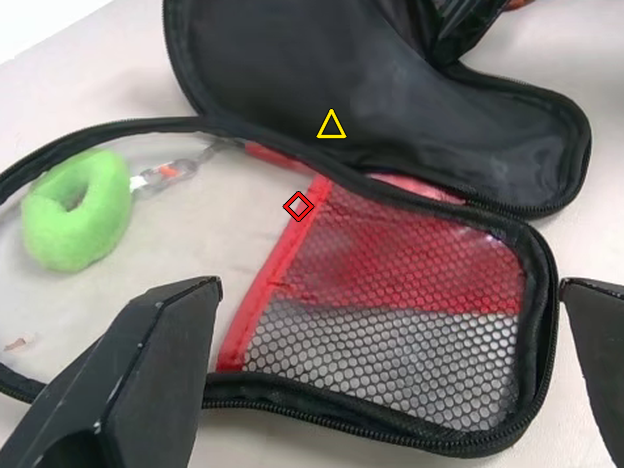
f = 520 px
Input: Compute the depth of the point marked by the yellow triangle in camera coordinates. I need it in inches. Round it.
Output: It's roughly 12 inches from the lens.
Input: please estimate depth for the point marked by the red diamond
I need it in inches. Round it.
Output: I'd say 10 inches.
